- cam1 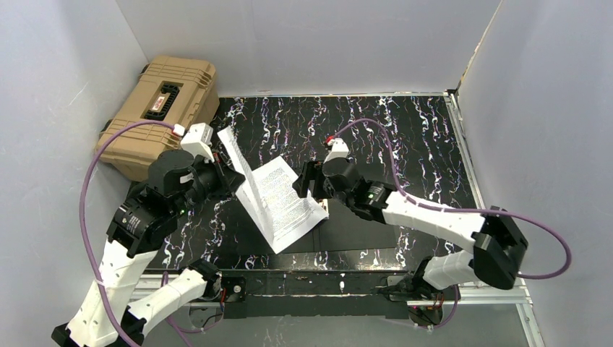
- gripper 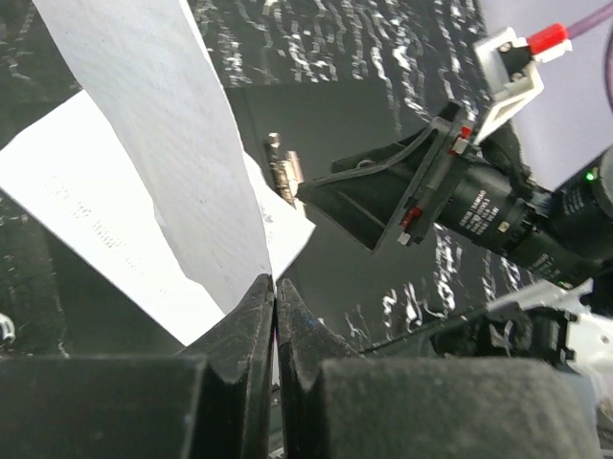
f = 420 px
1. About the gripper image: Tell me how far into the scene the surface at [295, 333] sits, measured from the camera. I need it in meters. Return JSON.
{"answer_m": 0.090}
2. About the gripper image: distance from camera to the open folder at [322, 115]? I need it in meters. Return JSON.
{"answer_m": 0.574}
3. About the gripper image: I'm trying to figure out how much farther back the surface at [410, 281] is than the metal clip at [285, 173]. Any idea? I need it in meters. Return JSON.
{"answer_m": 0.083}
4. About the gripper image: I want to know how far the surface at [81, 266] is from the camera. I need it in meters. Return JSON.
{"answer_m": 0.396}
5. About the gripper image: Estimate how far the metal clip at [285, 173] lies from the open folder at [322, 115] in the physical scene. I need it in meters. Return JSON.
{"answer_m": 0.112}
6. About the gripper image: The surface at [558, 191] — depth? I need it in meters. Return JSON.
{"answer_m": 0.270}
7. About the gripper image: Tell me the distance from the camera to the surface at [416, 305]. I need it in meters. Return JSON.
{"answer_m": 0.602}
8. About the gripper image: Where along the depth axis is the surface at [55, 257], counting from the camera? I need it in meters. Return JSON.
{"answer_m": 0.386}
